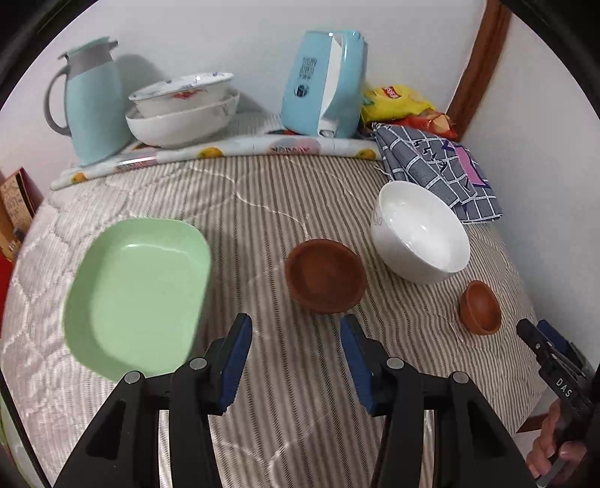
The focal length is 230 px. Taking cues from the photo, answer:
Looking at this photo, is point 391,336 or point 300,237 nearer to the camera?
point 391,336

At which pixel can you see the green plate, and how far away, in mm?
(136, 292), 172 mm

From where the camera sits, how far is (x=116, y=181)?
10.11 inches

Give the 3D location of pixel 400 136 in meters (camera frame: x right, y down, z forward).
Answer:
(0.168, -0.201, 0.306)

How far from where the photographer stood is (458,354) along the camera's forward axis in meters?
0.196

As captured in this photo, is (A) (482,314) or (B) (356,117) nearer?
(A) (482,314)

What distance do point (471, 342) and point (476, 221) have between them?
0.822 ft

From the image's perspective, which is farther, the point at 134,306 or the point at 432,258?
the point at 432,258

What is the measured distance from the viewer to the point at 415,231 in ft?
0.831

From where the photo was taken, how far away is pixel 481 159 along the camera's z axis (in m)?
0.434

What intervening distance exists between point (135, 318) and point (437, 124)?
1.837 feet

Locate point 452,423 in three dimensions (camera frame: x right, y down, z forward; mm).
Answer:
(48, 50, 45)

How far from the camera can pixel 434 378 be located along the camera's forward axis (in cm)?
6.8

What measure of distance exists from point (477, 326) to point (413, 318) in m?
0.081

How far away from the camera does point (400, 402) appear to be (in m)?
0.056

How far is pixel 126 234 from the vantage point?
180mm

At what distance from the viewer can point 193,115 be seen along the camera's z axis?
239 millimetres

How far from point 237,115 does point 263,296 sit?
393mm

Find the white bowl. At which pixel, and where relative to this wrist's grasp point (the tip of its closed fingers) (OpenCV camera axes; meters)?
(420, 233), offset (0.153, -0.069, 0.121)
